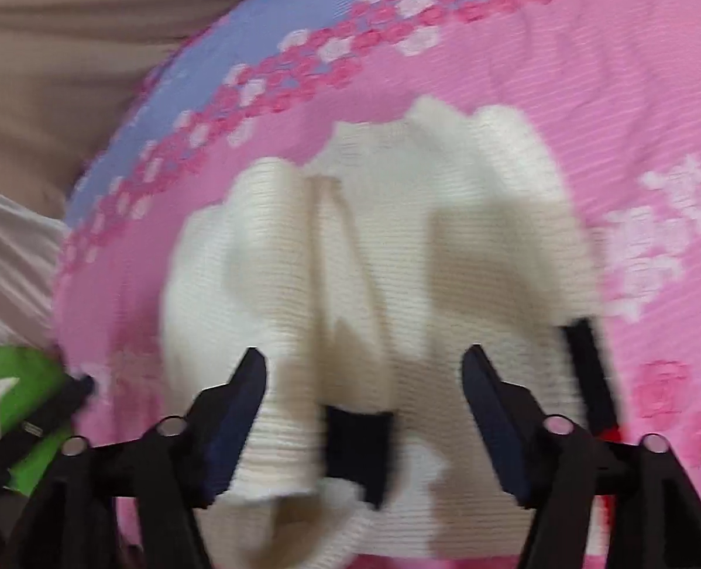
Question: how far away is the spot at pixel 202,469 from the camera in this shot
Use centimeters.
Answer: 6.9

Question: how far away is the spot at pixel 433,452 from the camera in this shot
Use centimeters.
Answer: 18.0

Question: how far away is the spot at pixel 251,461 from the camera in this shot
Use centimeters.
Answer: 15.1

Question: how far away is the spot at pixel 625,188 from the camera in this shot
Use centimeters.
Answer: 15.4

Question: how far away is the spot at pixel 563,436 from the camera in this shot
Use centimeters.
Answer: 6.8

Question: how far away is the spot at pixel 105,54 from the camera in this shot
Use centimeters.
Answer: 46.6

